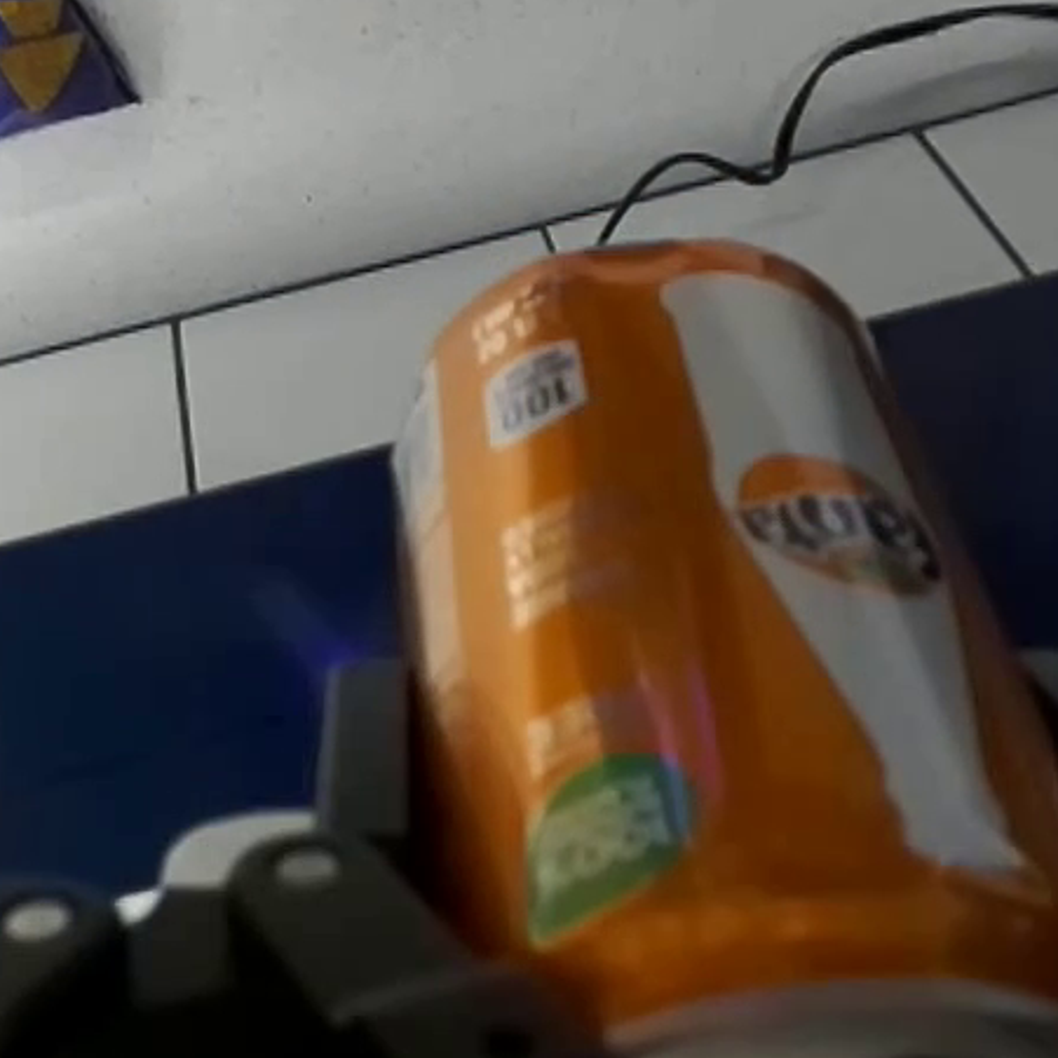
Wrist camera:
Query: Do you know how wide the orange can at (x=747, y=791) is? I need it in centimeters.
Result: 5 centimeters wide.
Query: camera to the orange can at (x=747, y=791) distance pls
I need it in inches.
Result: Somewhere near 5 inches.
